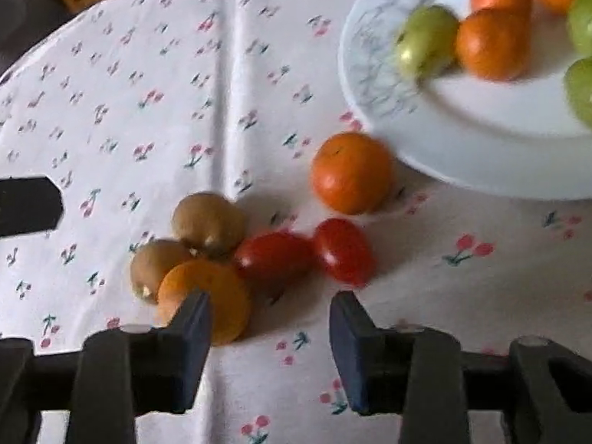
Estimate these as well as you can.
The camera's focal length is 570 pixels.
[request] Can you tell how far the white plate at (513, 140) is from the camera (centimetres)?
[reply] 20.2 cm.
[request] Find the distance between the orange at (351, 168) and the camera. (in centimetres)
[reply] 21.1 cm.
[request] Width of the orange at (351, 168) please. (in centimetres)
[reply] 3.2 cm.
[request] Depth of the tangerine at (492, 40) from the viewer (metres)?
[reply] 0.211 m.
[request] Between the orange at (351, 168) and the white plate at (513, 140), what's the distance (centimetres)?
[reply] 6.3 cm.
